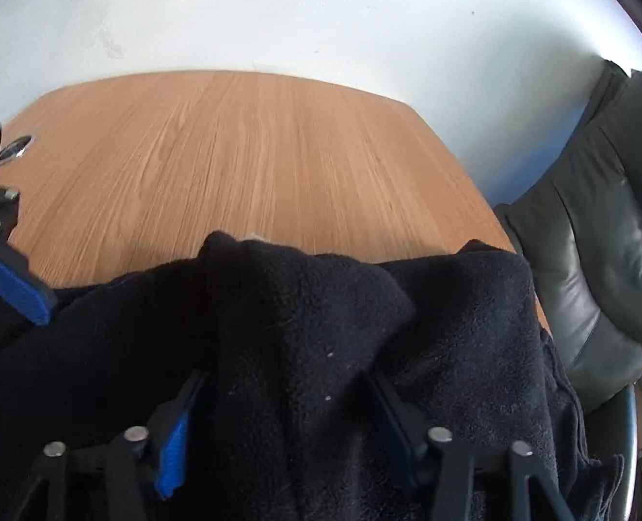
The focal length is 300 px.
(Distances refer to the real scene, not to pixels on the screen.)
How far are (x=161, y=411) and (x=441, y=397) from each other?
0.336ft

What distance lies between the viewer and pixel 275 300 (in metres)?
0.100

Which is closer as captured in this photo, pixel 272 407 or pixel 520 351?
pixel 272 407

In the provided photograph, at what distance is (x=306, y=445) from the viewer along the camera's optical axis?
0.079 meters

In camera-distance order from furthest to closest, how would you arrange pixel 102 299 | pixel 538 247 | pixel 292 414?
1. pixel 538 247
2. pixel 102 299
3. pixel 292 414

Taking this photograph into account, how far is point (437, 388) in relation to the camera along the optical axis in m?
0.104

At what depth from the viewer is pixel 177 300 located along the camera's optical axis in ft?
0.418

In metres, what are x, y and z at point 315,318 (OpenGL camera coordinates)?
(-0.002, -0.020, -0.100)

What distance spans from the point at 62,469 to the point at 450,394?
0.133m

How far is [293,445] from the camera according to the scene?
0.078 meters

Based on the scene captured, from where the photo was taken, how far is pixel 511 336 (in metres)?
0.126

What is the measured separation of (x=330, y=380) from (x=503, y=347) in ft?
0.302

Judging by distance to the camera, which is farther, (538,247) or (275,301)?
(538,247)

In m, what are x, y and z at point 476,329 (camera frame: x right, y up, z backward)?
(0.071, -0.029, -0.120)

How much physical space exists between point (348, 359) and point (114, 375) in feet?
0.343

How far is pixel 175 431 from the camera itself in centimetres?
6.6

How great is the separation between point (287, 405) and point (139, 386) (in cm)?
7.5

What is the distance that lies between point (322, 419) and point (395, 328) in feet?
0.176

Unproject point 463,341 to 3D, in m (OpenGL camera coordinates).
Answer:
(0.062, -0.033, -0.116)

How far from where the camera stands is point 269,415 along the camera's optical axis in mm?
81

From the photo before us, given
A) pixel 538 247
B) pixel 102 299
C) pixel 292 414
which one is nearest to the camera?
pixel 292 414

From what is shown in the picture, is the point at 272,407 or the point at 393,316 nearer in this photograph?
the point at 272,407

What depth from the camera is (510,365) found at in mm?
118
